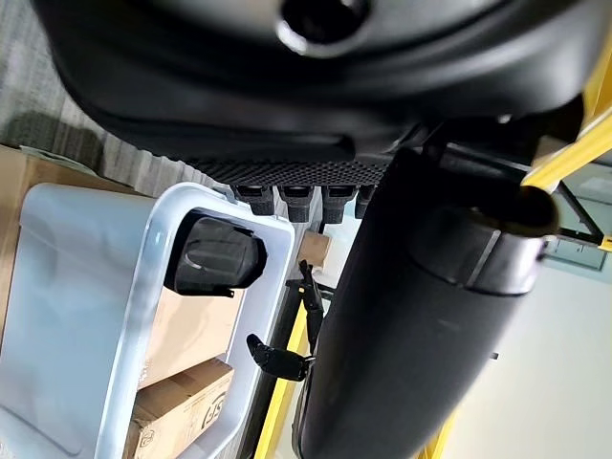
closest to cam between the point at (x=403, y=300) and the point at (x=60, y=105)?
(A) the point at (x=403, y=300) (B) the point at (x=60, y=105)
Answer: (A) the point at (x=403, y=300)
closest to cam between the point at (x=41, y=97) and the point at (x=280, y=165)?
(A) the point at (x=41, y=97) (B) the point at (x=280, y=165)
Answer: (B) the point at (x=280, y=165)
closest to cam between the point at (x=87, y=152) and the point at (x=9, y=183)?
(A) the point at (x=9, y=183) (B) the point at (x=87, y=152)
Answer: (A) the point at (x=9, y=183)
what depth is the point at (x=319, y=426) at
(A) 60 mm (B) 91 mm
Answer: (B) 91 mm
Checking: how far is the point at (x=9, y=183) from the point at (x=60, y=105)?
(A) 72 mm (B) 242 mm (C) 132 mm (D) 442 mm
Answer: (B) 242 mm
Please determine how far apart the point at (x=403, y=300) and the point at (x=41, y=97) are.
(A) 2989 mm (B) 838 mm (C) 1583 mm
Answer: (B) 838 mm
